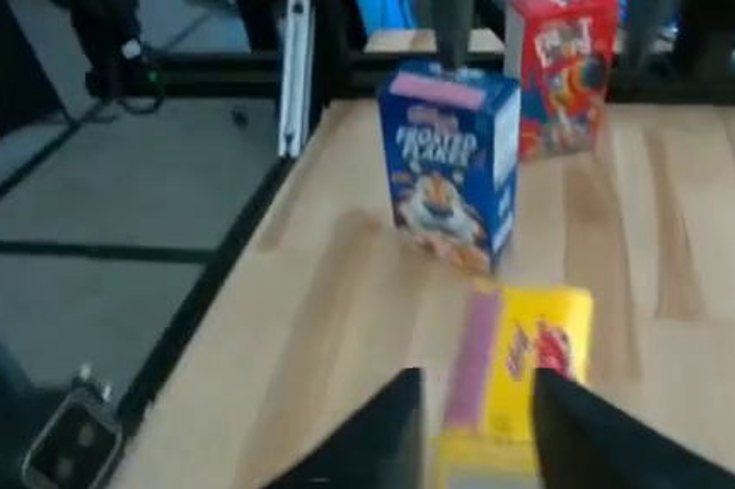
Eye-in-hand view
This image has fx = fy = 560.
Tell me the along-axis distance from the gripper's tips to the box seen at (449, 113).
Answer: About 22.0 cm along the axis.
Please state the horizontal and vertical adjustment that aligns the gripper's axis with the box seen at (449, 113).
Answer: It's 0.5 cm left and 4.7 cm up.
